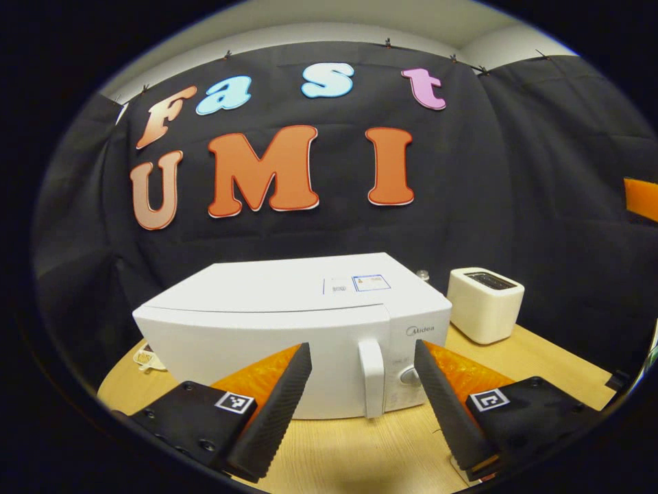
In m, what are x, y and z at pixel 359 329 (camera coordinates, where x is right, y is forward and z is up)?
(0.027, 0.193, -0.089)

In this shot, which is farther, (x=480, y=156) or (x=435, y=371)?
(x=480, y=156)

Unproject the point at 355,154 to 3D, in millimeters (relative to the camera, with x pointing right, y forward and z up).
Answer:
(72, 607, 320)

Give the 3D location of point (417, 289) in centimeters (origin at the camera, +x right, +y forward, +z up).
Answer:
(10.4, 24.2, -5.8)

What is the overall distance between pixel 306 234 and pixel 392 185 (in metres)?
0.314

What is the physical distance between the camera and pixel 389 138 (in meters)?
0.604

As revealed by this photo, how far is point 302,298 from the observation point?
24.9 cm

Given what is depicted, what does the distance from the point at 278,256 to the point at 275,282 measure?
359 millimetres

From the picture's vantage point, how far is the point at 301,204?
2.059ft

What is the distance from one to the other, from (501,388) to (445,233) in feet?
2.317

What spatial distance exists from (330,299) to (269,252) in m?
0.456

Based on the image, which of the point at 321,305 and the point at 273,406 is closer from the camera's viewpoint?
the point at 273,406

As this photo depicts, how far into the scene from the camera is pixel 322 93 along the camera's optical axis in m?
0.572

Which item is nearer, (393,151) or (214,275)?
(214,275)

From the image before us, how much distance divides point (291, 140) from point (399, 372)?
68.1 cm

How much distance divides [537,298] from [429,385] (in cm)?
79.1

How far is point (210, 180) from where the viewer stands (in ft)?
1.976

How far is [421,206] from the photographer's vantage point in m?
0.649

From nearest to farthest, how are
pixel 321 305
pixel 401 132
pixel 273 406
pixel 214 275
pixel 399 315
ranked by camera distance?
pixel 273 406 → pixel 399 315 → pixel 321 305 → pixel 214 275 → pixel 401 132

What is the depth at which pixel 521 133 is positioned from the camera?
0.505 meters

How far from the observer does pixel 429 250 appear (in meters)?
0.675

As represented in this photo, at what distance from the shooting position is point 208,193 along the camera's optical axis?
61.1 centimetres

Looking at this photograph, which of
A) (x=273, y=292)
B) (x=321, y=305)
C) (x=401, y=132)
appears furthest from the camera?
(x=401, y=132)
